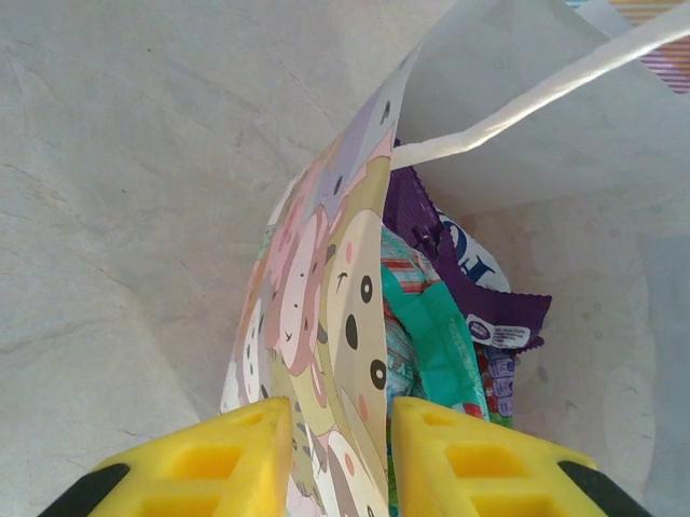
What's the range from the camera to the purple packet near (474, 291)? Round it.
8 in
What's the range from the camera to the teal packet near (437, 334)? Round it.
6 in
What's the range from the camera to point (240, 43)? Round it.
14 in
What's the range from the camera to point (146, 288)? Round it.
12 in
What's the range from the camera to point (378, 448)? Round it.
3 in
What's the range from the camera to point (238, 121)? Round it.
13 in
